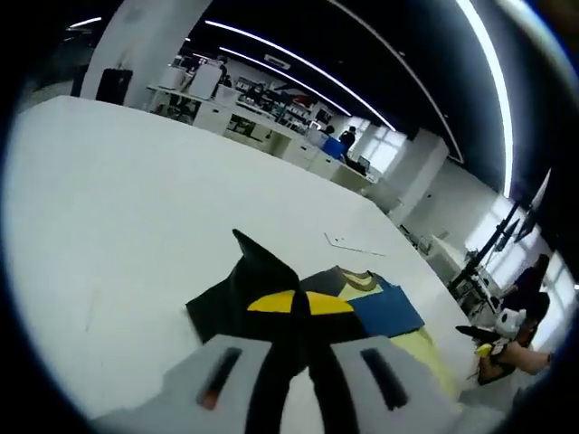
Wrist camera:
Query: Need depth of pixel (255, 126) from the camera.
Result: 164.9 inches
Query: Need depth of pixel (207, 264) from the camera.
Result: 10.2 inches
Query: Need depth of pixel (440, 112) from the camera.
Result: 94.4 inches
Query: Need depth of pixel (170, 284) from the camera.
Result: 7.7 inches
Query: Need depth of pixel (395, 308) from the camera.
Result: 14.6 inches
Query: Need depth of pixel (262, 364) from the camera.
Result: 2.0 inches
